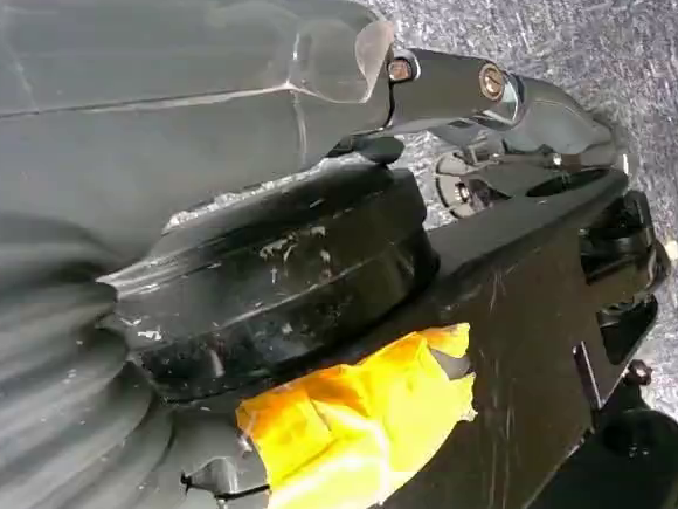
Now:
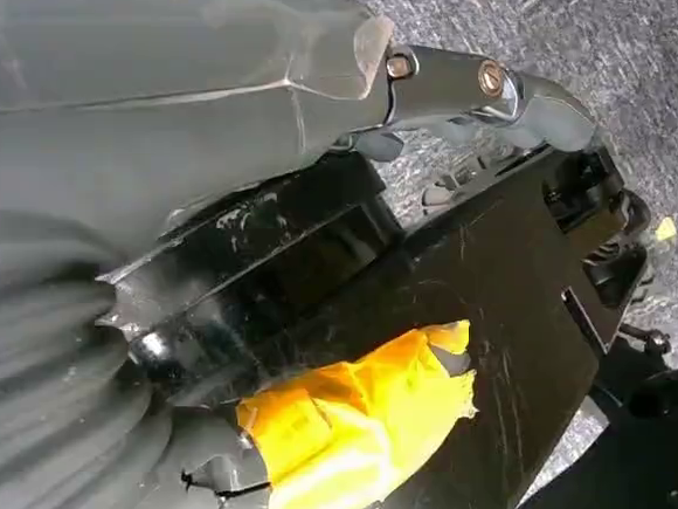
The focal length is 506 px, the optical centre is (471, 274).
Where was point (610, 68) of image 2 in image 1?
[657, 80]
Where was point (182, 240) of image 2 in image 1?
[220, 263]
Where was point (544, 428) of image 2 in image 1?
[531, 480]
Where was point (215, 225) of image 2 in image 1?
[258, 253]
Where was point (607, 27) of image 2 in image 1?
[664, 37]
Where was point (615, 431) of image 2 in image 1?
[583, 461]
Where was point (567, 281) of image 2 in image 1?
[581, 336]
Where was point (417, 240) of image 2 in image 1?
[450, 285]
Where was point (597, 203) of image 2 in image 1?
[625, 254]
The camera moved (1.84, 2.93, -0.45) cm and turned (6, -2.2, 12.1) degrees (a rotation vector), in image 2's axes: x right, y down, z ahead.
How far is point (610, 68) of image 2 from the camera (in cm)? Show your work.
Match in image 1: (657, 80)
Lens distortion: small
Without the rotation = (657, 80) rotated by (-6, 2.2, -12.1) degrees = (633, 101)
Shift in y = 101 - 68 = 33 px
Pixels from centre = 101 - 274 = -173 px
Depth = (focal length * move down - pixels from centre * move ahead) / shift = (506 * 2.93 - (-173) * (-0.45)) / 33 = (1482.58 - 77.85) / 33 = 1404.73 / 33 = 42.6 cm
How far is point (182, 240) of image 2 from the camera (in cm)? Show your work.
Match in image 1: (220, 263)
Lens distortion: small
Without the rotation = (220, 263) rotated by (-6, 2.2, -12.1) degrees = (250, 366)
Shift in y = 366 - 240 = 126 px
Pixels from centre = 366 - 274 = 92 px
Depth = (focal length * move down - pixels from centre * move ahead) / shift = (506 * 2.93 - 92 * (-0.45)) / 126 = (1482.58 - (-41.4)) / 126 = 1523.98 / 126 = 12.1 cm
